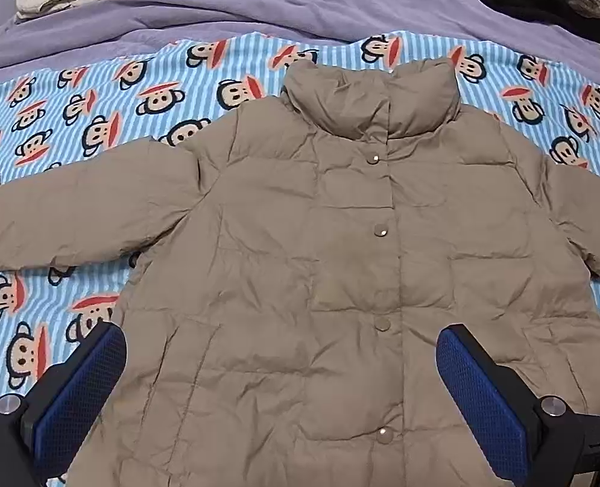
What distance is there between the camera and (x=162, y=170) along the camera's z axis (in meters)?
0.419

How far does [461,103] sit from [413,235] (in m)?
0.232

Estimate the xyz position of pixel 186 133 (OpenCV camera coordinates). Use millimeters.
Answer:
(-159, -155, 492)

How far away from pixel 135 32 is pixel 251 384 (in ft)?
2.303

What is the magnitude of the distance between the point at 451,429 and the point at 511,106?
0.460 meters

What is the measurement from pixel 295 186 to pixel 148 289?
0.198 metres

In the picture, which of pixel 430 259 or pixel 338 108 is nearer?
pixel 430 259

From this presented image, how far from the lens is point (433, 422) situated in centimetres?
28.8

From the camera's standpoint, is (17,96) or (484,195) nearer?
(484,195)

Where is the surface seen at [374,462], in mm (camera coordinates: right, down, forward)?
(64, 183, 269)

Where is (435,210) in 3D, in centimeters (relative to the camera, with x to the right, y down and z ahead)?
(15.2, -3.6, 40.0)

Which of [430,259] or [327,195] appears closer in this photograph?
[430,259]

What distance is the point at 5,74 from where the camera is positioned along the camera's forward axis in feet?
1.959

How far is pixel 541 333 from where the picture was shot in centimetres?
32.3

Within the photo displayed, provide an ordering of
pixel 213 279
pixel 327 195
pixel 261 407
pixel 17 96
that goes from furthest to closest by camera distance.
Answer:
1. pixel 17 96
2. pixel 327 195
3. pixel 213 279
4. pixel 261 407

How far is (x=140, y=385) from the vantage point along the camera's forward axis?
0.309 meters

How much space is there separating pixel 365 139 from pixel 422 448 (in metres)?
0.350

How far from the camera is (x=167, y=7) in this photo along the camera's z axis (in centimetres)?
61.6

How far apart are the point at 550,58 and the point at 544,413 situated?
0.769 m

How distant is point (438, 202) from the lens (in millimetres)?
406

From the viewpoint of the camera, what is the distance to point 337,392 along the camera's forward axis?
298mm

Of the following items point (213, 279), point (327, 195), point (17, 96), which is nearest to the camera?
point (213, 279)

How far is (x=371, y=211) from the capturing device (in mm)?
404
